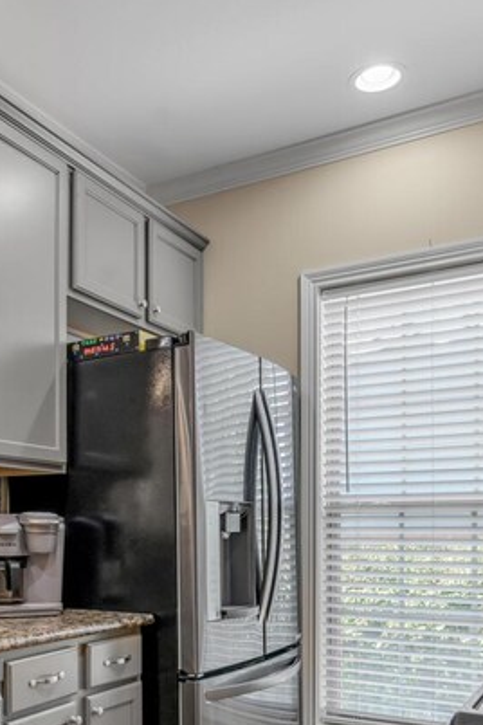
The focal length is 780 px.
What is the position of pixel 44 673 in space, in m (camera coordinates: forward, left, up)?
(1.94, 0.53, -0.83)

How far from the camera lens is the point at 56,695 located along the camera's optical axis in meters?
1.98

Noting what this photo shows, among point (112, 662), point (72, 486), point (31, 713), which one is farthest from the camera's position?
point (72, 486)

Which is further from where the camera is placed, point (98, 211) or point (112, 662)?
point (98, 211)

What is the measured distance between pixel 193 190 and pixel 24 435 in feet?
5.69

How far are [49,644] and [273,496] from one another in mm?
1175

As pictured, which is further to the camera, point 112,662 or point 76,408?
point 76,408

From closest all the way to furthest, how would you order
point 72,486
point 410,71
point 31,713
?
point 31,713
point 72,486
point 410,71

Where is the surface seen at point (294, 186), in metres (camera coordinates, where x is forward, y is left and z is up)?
(3.62, -0.19, 0.69)

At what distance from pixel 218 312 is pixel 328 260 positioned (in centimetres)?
52

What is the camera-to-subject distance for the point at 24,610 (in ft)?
7.70

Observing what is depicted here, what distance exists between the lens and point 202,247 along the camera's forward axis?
3.76 meters

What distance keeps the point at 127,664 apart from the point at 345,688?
1.17 meters

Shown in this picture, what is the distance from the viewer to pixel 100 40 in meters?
2.82

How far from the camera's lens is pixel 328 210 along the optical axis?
353 cm

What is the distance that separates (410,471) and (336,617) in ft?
2.15

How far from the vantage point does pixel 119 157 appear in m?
3.63

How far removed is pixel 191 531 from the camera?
2.43 meters

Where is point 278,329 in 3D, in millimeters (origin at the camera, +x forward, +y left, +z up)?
(3507, -138, 111)

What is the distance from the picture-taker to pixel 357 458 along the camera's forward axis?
3261 millimetres

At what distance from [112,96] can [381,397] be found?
153 cm

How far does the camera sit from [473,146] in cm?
333

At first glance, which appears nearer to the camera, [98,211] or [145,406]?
[145,406]
